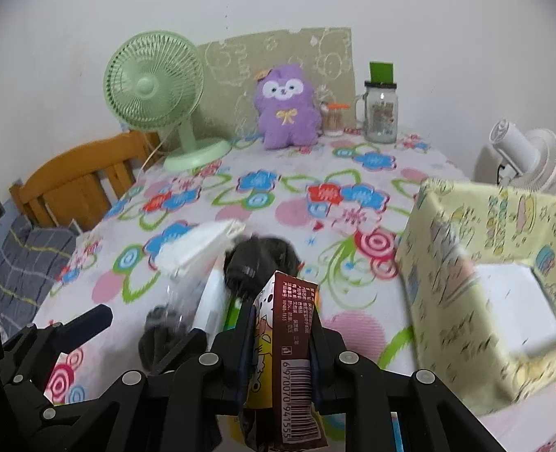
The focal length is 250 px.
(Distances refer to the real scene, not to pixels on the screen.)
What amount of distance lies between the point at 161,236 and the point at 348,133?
19.15 inches

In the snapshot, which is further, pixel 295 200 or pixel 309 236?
pixel 295 200

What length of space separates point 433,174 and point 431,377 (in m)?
0.42

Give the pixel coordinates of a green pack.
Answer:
(234, 314)

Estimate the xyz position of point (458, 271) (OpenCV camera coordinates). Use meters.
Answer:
(0.094, 0.021, 0.106)

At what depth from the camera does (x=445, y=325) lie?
0.11 meters

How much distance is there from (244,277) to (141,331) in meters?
0.14

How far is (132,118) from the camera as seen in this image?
1.372ft

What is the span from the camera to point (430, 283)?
0.14 metres

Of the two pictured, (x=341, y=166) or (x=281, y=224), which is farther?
(x=341, y=166)

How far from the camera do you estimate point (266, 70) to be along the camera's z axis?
21.45 inches

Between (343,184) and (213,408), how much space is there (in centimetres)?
36.0

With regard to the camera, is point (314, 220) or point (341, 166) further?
point (341, 166)

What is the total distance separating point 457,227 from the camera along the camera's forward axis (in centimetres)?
17.7

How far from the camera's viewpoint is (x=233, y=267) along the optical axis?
0.16 meters

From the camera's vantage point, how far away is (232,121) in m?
0.64

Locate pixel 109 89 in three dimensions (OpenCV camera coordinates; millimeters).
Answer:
(-338, -288, 373)

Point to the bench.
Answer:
(361,326)

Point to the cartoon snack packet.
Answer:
(283, 359)

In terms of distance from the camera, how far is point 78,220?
2.604 feet
